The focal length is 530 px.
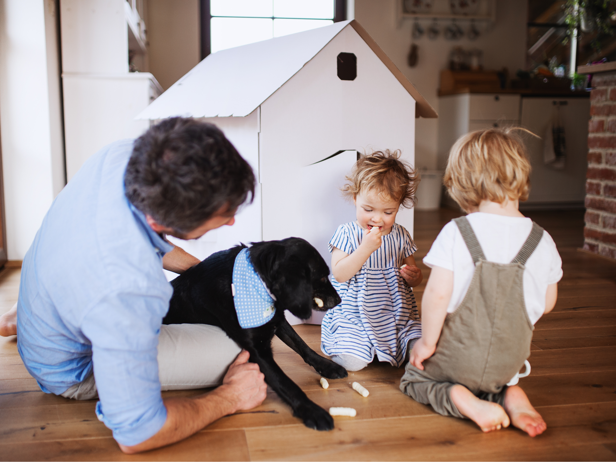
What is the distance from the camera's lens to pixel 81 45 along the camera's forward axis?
2.57 m

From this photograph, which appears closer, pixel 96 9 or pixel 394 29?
pixel 96 9

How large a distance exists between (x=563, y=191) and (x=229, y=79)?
3601mm

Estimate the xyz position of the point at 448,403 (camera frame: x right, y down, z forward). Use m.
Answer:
(0.29, 0.36, 1.10)

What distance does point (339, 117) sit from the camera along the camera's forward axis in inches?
67.0

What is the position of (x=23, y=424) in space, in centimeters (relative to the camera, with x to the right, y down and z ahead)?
(-58, 39, 106)

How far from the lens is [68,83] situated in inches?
101

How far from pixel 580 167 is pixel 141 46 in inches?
142

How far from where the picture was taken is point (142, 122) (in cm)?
266

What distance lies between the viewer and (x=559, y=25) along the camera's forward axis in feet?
15.9

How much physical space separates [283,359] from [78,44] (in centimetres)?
200

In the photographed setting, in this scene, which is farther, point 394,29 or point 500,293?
point 394,29

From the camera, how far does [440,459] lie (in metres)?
0.96

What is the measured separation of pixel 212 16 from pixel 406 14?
1.61m

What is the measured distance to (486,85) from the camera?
4.38m

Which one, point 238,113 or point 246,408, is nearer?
point 246,408

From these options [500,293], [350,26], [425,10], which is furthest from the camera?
[425,10]

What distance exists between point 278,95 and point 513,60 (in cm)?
387

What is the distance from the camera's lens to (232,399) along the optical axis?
1090 millimetres

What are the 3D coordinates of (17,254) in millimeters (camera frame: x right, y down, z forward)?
(-1368, 109, 2456)

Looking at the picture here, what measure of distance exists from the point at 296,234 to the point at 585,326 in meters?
0.97

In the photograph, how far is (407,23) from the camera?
4574 millimetres

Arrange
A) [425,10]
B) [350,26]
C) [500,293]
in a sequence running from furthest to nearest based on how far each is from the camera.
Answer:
[425,10] > [350,26] > [500,293]
